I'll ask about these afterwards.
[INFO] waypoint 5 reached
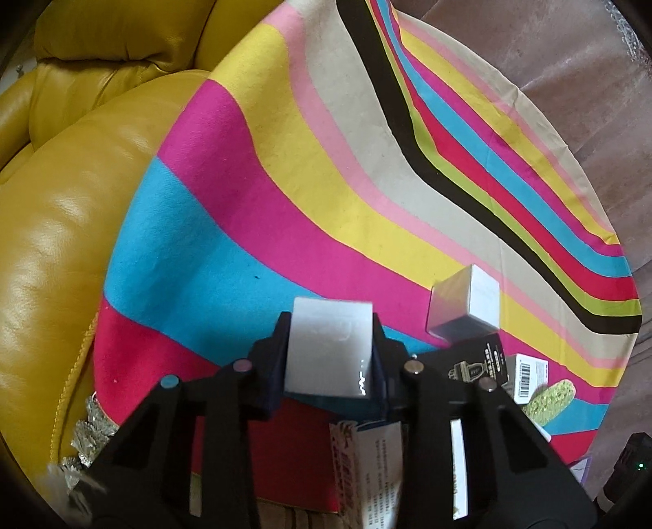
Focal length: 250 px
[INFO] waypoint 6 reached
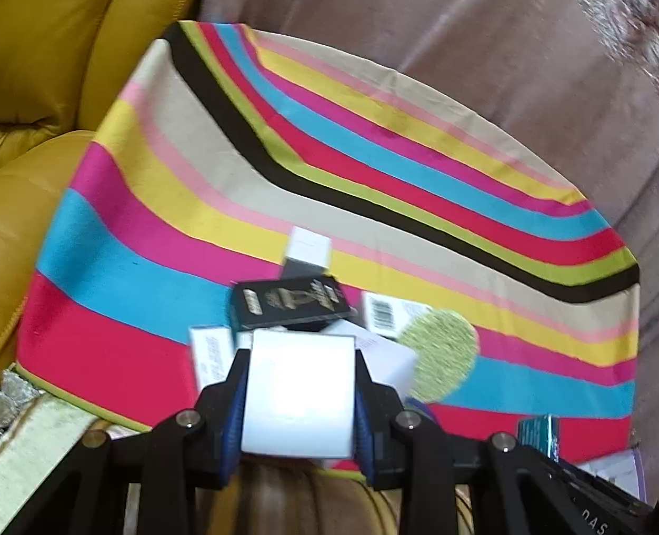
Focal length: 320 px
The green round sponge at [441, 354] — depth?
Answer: The green round sponge at [441, 354] sits about 23.0 cm away.
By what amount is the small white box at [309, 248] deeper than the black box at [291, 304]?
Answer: The gap is 3.8 cm.
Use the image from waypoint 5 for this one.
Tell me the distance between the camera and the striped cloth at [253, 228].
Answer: Depth: 13.7 cm.
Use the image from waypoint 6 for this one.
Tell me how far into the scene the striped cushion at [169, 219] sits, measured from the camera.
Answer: About 26.5 cm.
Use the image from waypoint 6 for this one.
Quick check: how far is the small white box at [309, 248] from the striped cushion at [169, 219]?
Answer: Approximately 13.1 cm.
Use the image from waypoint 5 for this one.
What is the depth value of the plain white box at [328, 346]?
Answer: Maybe 9.6 cm.
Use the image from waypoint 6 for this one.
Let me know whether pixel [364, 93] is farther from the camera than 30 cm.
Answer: yes
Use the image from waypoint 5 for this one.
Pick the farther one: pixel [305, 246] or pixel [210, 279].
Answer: Probably pixel [305, 246].
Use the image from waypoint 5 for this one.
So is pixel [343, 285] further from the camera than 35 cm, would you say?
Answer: no
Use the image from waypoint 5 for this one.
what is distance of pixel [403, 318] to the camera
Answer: Depth: 16.3 cm.
